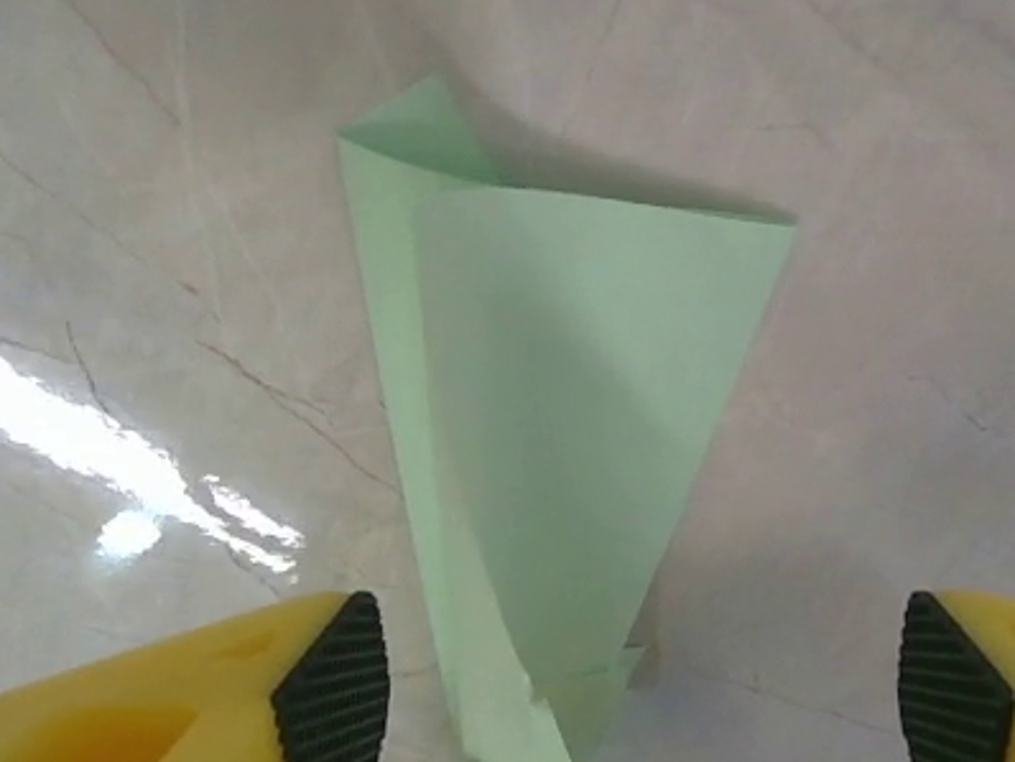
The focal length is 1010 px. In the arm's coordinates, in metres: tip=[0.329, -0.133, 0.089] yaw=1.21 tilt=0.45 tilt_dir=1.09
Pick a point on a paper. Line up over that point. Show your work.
Paper: pixel (564, 335)
Spot straight below the gripper: (430, 297)
Gap right in the picture ≈ 0.021 m
Gap up in the picture ≈ -0.012 m
Picture right, in the arm's axes = (cos(yaw), sin(yaw)) = (cos(1.21), sin(1.21)) = (0.353, 0.936)
Picture up, in the arm's axes = (-sin(yaw), cos(yaw)) = (-0.936, 0.353)
Move = gap right × picture right + gap up × picture up = 0.021 × (0.353, 0.936) + (-0.012) × (-0.936, 0.353) = (0.019, 0.015) m
Target = tip + move = (0.329, -0.133) + (0.019, 0.015) = (0.348, -0.118) m
Length of the move = √(0.019² + 0.015²) = 0.024 m
Lined up to begin with (within 0.02 m)? 0.024 ≥ 0.02, so no
